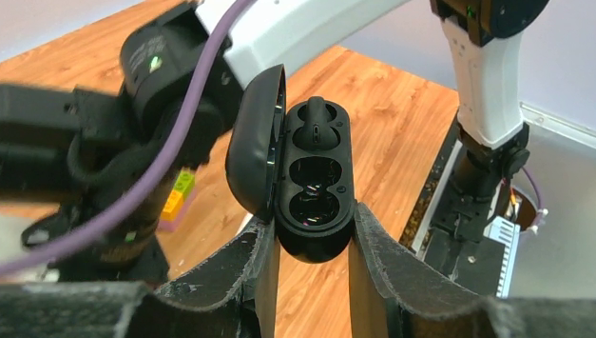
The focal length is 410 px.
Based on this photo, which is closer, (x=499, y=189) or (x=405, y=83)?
(x=499, y=189)

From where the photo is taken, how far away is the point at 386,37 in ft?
2.799

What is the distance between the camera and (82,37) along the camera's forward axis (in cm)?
77.8

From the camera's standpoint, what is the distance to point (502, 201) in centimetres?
60.1

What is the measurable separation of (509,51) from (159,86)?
309 millimetres

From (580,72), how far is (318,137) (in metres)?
0.780

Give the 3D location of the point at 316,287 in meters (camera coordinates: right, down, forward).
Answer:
(0.021, 0.136, 0.478)

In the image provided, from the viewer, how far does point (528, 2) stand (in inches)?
11.58

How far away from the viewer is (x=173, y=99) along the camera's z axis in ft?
0.766

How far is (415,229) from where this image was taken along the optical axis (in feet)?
1.825

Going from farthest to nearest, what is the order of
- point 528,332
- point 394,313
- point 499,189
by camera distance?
point 499,189 > point 394,313 > point 528,332

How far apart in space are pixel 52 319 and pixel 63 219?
297mm

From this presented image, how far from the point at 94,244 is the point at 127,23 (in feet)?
2.212

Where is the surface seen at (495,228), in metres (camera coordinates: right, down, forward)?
(0.279, 0.083, 0.566)

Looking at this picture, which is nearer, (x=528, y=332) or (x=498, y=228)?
(x=528, y=332)

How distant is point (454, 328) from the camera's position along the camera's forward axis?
43 mm

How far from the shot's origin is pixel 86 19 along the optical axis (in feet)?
2.668

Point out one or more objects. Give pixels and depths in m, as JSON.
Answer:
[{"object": "seated black earbud", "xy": [318, 116], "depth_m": 0.141}, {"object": "black charging case", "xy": [316, 177], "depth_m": 0.135}]
